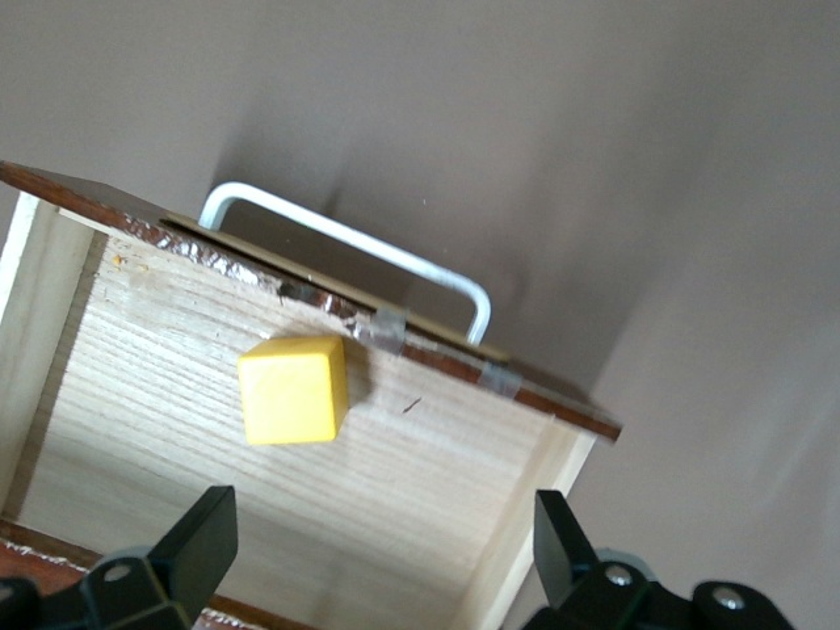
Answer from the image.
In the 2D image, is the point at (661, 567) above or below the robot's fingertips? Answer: In the 2D image, the point at (661, 567) is below the robot's fingertips.
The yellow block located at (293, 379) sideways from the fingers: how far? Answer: 2.2 inches left, roughly.
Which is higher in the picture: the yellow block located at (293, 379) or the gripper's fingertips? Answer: In the picture, the yellow block located at (293, 379) appears higher than the gripper's fingertips.
